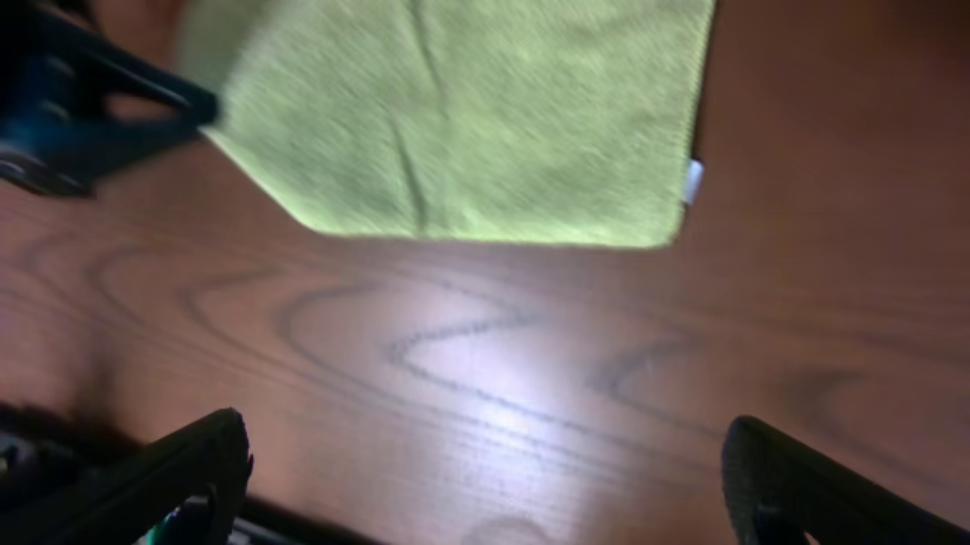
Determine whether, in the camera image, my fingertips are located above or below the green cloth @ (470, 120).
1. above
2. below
2
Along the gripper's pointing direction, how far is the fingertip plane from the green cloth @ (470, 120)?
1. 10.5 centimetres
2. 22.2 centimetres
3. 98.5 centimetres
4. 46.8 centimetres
2
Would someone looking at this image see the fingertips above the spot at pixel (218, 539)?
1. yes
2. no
1
